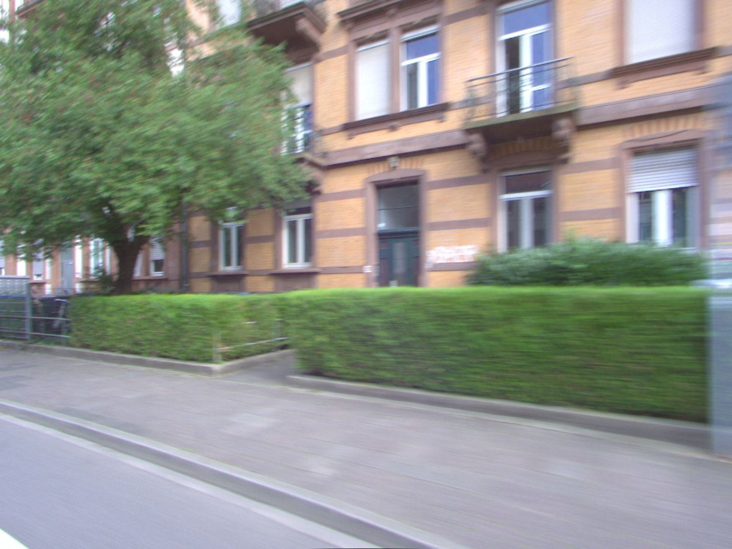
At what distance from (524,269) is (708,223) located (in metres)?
3.43

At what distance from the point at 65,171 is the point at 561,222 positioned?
30.4 ft

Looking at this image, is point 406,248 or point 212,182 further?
point 406,248

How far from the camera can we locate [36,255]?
867cm

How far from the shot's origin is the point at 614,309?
4.12 meters

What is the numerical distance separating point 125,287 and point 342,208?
5.64 m

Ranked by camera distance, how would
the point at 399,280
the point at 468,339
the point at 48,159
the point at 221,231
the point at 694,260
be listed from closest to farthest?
the point at 468,339 → the point at 48,159 → the point at 694,260 → the point at 399,280 → the point at 221,231

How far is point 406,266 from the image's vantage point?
37.6 ft

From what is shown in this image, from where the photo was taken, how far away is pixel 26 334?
1089 centimetres

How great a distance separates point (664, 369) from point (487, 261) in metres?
5.60

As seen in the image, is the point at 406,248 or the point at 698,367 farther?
the point at 406,248

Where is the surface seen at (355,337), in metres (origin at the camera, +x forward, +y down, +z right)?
(5.58, 0.76, -0.14)

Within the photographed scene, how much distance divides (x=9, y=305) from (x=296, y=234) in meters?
7.54

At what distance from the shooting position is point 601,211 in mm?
9184

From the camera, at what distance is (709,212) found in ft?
27.4

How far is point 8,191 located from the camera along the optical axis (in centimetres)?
752

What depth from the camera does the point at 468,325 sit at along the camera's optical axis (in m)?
4.80

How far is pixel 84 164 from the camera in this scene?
733 cm

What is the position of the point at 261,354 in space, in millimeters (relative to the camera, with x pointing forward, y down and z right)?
(8699, 1502, -2040)

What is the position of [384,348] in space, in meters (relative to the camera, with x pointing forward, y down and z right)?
(5.35, 0.85, 0.23)

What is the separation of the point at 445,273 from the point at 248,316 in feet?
16.3

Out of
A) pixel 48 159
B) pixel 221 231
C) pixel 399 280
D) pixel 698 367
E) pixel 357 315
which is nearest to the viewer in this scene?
pixel 698 367

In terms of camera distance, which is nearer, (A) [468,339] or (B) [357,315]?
(A) [468,339]
